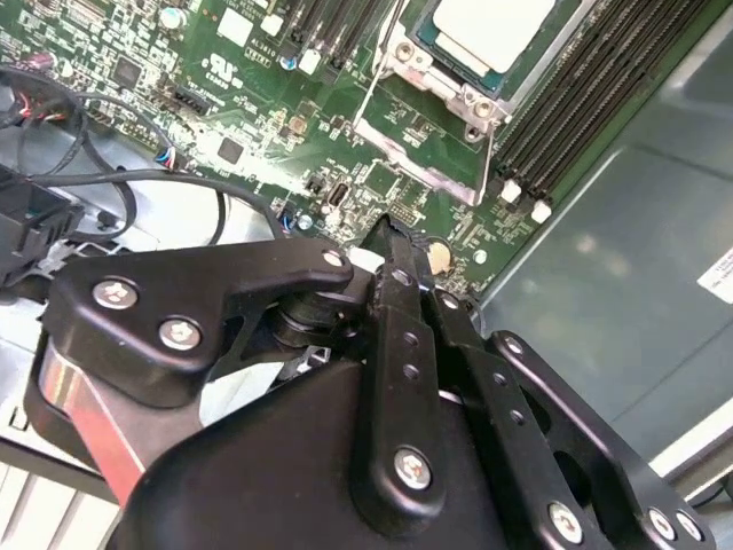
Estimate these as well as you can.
Between the spot at pixel 42,235 and the spot at pixel 522,503, the greater distance from the camera belongs to the spot at pixel 42,235.
Between the spot at pixel 385,179 and the spot at pixel 725,431, the one that comes first in depth is the spot at pixel 725,431.
The distance from the camera to the spot at pixel 123,398 is 0.069 m.
The spot at pixel 55,39 appears at a camera distance of 0.212 m.
